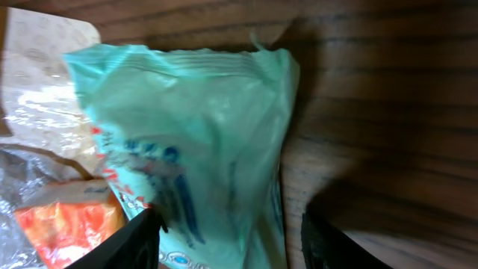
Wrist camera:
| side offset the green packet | left: 15mm |
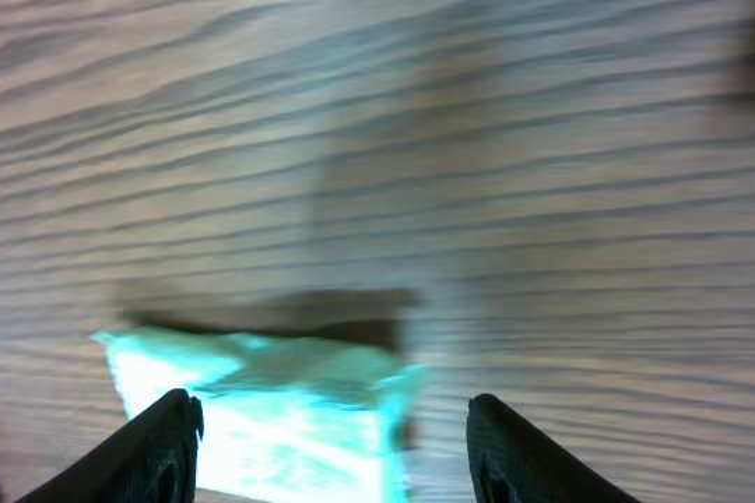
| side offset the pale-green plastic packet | left: 11mm |
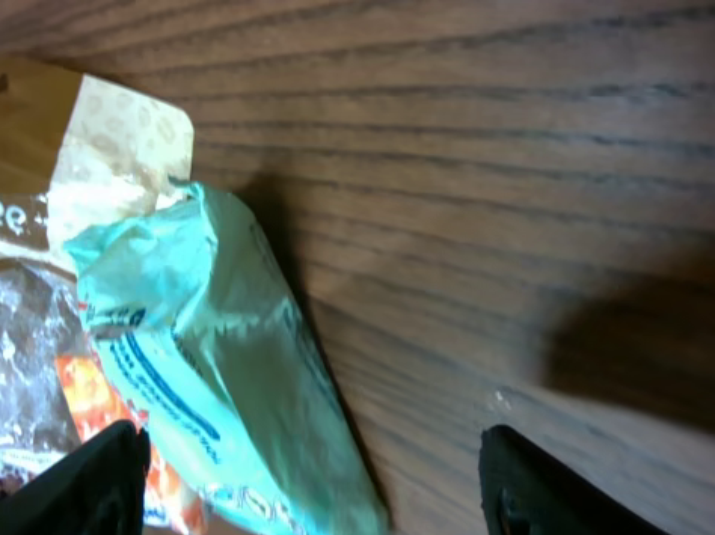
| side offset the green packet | left: 30mm |
